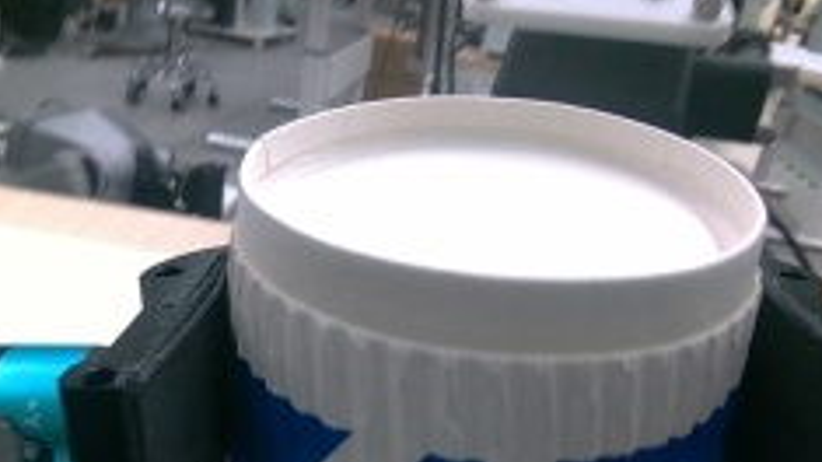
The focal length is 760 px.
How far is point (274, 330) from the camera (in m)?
0.08
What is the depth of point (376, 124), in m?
0.11
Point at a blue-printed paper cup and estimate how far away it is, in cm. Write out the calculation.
Pixel: (498, 246)
Edges: (247, 404), (726, 411)
Size in pixels = sqrt((726 - 247)^2 + (411 - 404)^2) = 479 px
True size: about 5.1 cm
Distance = focal length * true size / size in pixels = 760 * 5.1 / 479 = 8.1 cm
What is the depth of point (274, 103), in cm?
346.4
